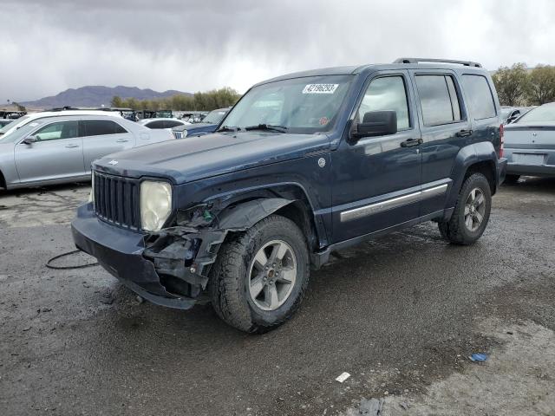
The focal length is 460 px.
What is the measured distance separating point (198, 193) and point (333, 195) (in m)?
1.20

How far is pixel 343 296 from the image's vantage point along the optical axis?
402 cm

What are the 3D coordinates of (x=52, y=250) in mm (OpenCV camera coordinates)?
(-2685, 502, 5461)

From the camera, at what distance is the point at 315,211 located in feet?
11.7

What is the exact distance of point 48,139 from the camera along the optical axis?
909cm

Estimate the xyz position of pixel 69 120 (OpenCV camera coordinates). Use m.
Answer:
(-4.27, -1.79, 9.41)

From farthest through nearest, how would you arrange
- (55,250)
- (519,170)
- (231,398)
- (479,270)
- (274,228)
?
1. (519,170)
2. (55,250)
3. (479,270)
4. (274,228)
5. (231,398)

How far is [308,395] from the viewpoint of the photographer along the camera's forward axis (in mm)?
2646

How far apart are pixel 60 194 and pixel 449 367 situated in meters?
8.27

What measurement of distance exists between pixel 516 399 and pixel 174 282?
83.7 inches

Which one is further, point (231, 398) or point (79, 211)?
point (79, 211)

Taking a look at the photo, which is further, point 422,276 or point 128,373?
point 422,276

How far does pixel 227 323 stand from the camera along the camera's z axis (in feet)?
10.4

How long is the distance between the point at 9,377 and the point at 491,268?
428cm

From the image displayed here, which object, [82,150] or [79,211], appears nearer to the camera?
[79,211]

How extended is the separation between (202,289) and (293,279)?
0.77 metres

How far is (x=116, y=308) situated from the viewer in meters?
3.87

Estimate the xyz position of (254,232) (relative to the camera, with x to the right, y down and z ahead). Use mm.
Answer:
(-156, 167, 3100)

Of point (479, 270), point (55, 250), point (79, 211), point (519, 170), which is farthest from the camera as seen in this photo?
point (519, 170)

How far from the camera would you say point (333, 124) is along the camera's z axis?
3.72m

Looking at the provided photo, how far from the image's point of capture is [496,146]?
542 cm

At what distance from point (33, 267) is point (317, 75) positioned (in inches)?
140

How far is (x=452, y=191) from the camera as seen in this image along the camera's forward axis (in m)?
4.88
